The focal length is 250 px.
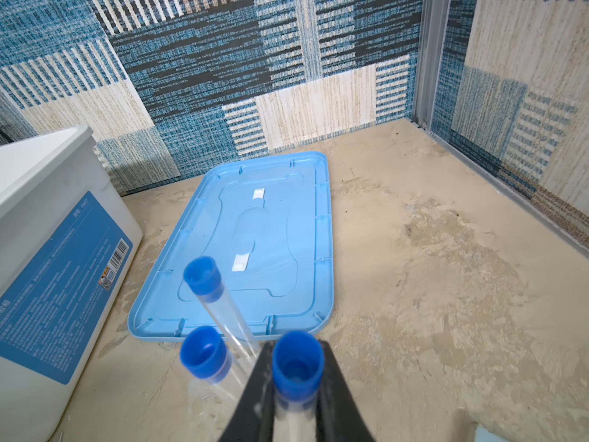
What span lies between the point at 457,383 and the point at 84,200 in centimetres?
43.6

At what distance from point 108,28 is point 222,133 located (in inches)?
9.12

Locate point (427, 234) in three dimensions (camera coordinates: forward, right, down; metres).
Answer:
(0.314, 0.169, 0.016)

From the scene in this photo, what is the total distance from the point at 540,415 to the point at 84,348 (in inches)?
16.72

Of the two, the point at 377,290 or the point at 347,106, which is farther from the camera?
the point at 347,106

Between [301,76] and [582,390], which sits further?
[301,76]

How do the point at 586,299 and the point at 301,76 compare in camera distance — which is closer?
the point at 586,299

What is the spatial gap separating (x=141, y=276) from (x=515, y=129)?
0.587m

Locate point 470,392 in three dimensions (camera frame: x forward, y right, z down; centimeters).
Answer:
(20.1, 14.2, 12.9)

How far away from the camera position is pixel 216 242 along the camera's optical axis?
0.372 meters

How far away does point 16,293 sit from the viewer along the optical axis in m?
0.223

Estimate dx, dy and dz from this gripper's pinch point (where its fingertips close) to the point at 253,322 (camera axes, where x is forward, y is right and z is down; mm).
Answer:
(178, -44, 54)

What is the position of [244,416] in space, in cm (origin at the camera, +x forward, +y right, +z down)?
(6.3, -1.2, 4.6)

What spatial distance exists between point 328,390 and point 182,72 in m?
0.543

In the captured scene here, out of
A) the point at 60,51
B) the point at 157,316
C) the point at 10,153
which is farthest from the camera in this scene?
the point at 60,51

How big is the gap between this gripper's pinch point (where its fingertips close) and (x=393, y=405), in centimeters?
16.5

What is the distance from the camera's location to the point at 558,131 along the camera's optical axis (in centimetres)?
30.9

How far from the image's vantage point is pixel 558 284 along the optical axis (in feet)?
0.799

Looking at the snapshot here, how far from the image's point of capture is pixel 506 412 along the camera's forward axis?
0.188 m

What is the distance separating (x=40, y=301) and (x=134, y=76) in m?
0.388

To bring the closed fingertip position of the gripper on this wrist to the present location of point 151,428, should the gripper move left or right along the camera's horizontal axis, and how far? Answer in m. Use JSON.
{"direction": "left", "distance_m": 0.129}

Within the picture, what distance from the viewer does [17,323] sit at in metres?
0.220

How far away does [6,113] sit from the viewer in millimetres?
459

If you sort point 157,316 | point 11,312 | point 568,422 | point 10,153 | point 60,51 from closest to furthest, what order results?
point 568,422
point 11,312
point 157,316
point 10,153
point 60,51

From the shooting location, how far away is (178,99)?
48.8 centimetres

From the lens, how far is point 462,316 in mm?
241

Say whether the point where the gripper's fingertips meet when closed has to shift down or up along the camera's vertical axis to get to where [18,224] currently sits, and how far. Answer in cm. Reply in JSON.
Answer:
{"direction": "up", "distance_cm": 4.6}
